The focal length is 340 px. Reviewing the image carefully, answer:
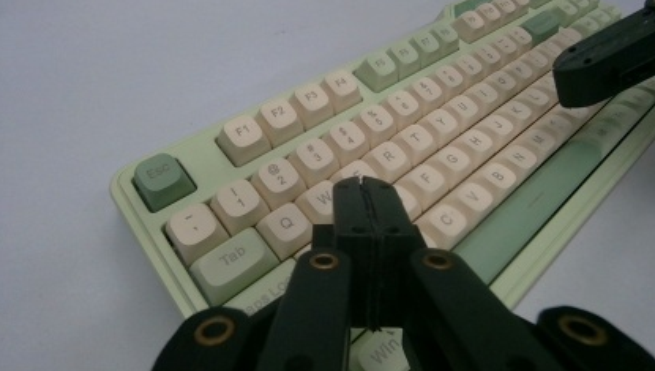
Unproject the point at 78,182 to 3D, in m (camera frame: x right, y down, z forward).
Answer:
(-0.127, -0.002, 0.172)

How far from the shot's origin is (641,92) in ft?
0.670

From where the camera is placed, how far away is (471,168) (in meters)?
0.160

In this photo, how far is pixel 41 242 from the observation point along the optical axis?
15.2 cm

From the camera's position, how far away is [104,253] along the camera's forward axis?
5.96 inches

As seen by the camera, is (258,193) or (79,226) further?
(79,226)

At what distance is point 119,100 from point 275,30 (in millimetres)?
124

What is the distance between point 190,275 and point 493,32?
0.235 metres

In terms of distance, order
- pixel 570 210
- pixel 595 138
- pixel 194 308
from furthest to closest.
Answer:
pixel 595 138 > pixel 570 210 > pixel 194 308

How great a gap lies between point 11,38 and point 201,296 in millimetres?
254

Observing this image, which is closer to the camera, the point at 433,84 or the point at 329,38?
the point at 433,84

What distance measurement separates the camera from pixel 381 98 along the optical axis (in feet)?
0.599

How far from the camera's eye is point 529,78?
0.203 meters

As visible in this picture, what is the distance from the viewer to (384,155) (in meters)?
0.155

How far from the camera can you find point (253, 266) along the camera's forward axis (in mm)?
121

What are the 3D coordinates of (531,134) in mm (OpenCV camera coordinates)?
(104, -26, 174)

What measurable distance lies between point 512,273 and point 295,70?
0.595 feet

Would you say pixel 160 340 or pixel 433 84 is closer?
pixel 160 340

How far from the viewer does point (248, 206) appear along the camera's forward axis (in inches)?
5.18

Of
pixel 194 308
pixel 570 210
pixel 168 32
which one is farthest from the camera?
pixel 168 32

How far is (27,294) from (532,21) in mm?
320

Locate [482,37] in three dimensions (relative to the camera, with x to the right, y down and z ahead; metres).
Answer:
(0.102, -0.098, 0.225)

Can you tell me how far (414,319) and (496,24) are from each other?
230 millimetres
